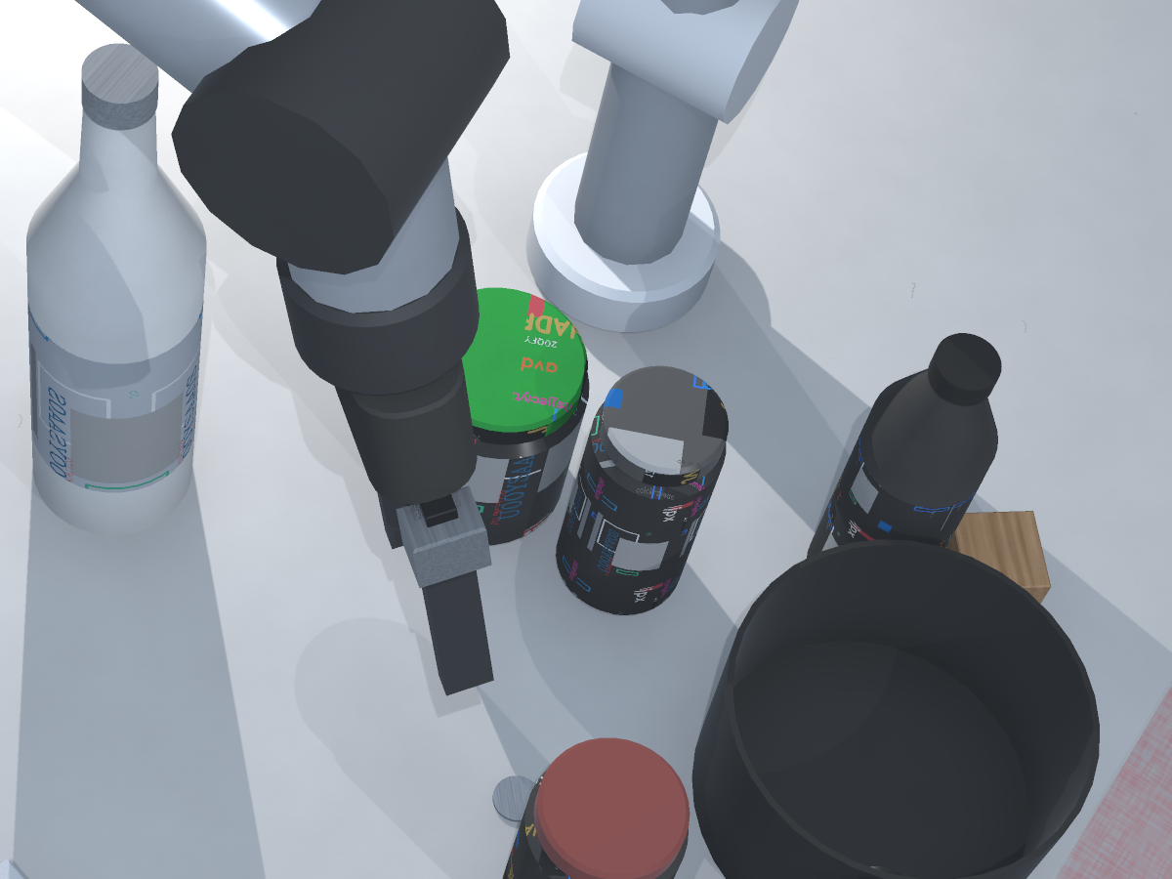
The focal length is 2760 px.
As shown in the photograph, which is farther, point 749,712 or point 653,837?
point 749,712

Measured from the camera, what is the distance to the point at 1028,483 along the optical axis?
4.632ft

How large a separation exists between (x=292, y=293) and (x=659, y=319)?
22.00 inches

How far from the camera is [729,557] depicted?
1.362 m

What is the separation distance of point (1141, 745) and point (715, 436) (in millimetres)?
1066

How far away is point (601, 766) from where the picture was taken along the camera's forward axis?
3.855 ft

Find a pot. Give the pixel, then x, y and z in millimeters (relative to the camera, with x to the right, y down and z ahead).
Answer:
[895,724], at (148, 136, 1323)

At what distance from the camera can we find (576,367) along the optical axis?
1.276 metres

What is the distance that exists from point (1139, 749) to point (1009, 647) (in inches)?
37.18

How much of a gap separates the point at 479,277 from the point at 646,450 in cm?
23.6

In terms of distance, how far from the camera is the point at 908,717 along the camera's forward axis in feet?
4.349

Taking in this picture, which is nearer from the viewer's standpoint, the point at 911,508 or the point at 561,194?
the point at 911,508

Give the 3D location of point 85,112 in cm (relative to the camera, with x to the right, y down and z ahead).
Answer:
(-19.7, -12.9, 109.0)

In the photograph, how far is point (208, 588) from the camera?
1.308m

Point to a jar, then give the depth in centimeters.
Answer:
[603,816], 116.3 centimeters

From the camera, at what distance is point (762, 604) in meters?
1.242

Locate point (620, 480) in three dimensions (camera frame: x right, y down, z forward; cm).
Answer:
(1.5, 1.8, 123.5)

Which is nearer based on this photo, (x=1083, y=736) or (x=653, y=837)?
(x=653, y=837)

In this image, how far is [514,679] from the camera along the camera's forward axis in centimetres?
130.8
